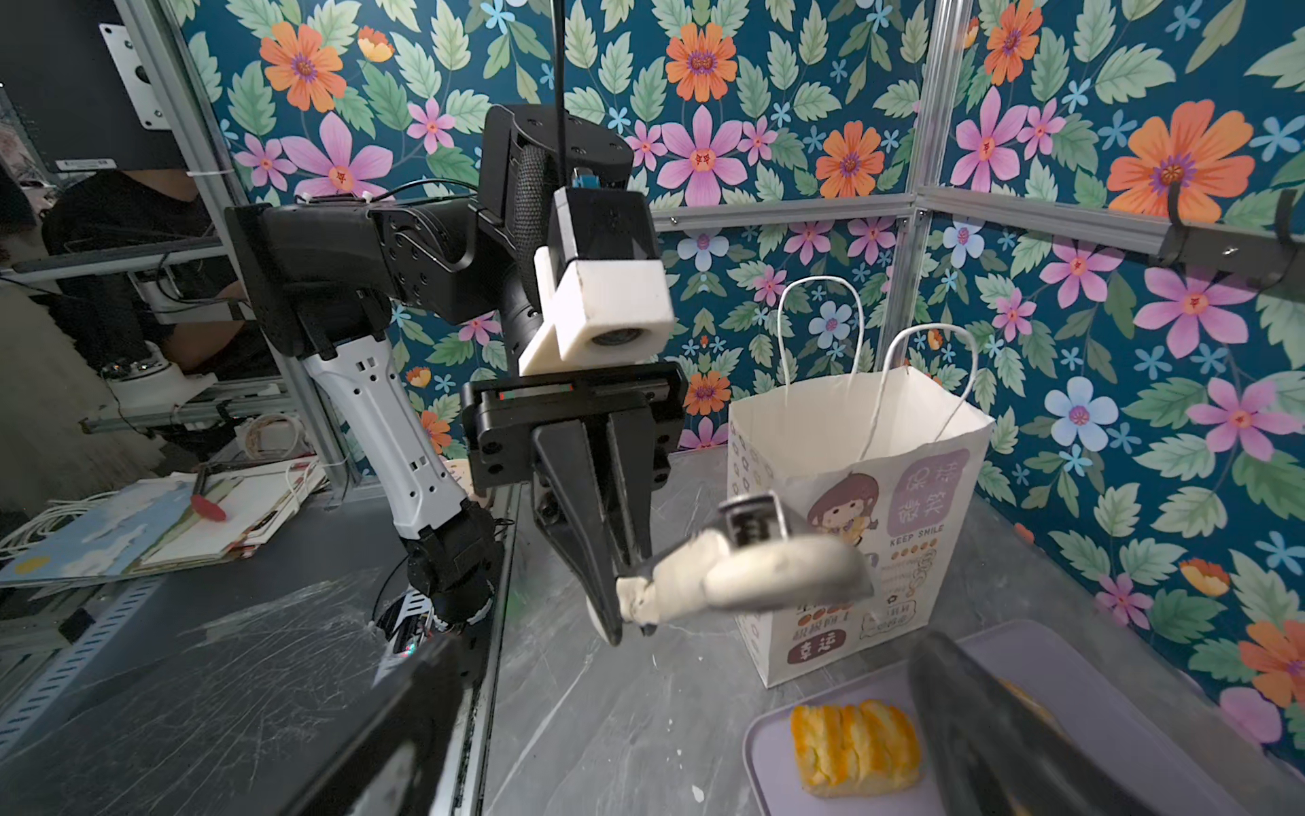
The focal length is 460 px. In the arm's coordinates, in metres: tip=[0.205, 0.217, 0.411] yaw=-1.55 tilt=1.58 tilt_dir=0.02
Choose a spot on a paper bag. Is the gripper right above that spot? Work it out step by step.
Paper bag: at (847, 508)
Going straight down, the gripper lands: below the image
Gap right in the image ~ 0.146 m
Gap up in the image ~ 0.248 m
Image right, in the arm's axes = (cos(yaw), sin(yaw)) = (cos(-1.55), sin(-1.55)) = (0.021, -1.000)
Image up, in the arm's axes = (-sin(yaw), cos(yaw)) = (1.000, 0.021)
Move = gap right * image right + gap up * image up = 0.146 * (0.021, -1.000) + 0.248 * (1.000, 0.021) = (0.251, -0.141) m
New position = tip + move = (0.205, 0.217) + (0.251, -0.141) = (0.456, 0.076) m
Length of the move = sqrt(0.251**2 + (-0.141)**2) = 0.288 m
Lined up (within 0.02 m)? 0.288 >= 0.02, so no
